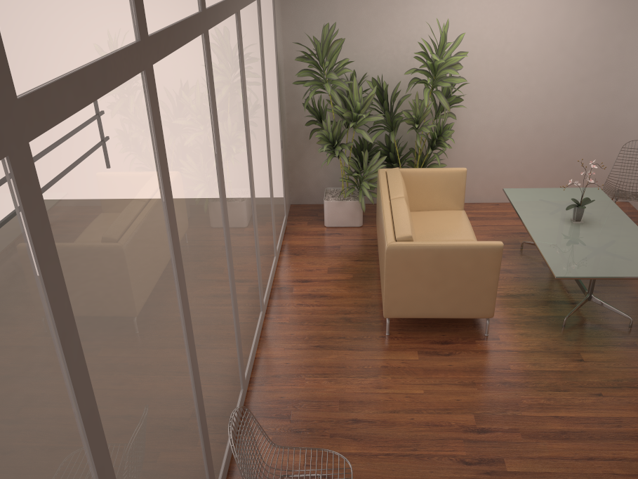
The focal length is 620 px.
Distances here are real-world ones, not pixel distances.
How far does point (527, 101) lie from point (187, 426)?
559cm

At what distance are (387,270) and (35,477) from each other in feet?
11.4

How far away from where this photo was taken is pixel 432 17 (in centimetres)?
664

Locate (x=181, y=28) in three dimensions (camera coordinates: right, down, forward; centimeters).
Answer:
(-60, -92, 278)

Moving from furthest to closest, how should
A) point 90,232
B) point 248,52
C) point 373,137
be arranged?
point 373,137 → point 248,52 → point 90,232

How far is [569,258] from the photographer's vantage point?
485 cm

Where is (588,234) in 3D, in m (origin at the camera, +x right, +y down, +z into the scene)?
(2.25, -0.04, 5.24)

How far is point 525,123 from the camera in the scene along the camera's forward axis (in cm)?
704

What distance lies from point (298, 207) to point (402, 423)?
390 cm

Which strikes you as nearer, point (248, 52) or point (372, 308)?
point (248, 52)

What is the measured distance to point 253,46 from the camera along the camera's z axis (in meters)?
4.79

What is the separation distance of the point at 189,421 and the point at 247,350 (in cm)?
157

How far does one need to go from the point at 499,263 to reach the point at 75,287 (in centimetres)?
356

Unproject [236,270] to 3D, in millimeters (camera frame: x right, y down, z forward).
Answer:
(-535, 204, 4021)

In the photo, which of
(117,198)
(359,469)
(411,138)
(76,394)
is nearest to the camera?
(76,394)

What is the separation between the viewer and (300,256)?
20.6 ft

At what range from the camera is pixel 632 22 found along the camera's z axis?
6.57 m

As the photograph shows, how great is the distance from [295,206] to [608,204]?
3407 mm

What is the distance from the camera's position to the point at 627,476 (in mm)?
3537

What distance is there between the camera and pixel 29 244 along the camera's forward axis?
1446mm

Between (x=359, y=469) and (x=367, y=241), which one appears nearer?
(x=359, y=469)

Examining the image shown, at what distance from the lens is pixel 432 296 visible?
15.6 feet

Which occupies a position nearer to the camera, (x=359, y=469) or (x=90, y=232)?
(x=90, y=232)
